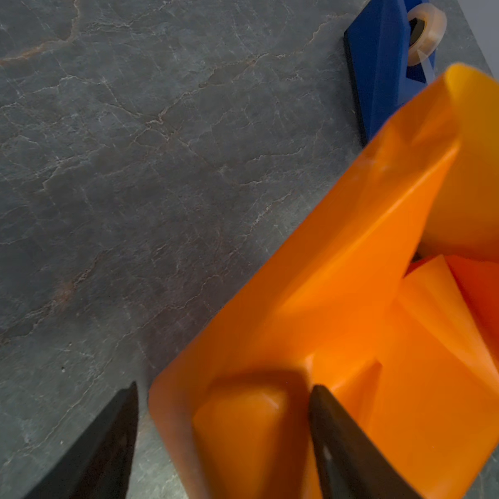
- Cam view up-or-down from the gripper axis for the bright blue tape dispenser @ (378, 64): Up.
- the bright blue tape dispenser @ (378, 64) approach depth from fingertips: 29.2 cm.
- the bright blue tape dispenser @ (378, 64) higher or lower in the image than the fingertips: Higher.
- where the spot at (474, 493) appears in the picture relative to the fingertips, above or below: Below.
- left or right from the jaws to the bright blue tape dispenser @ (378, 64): Right.
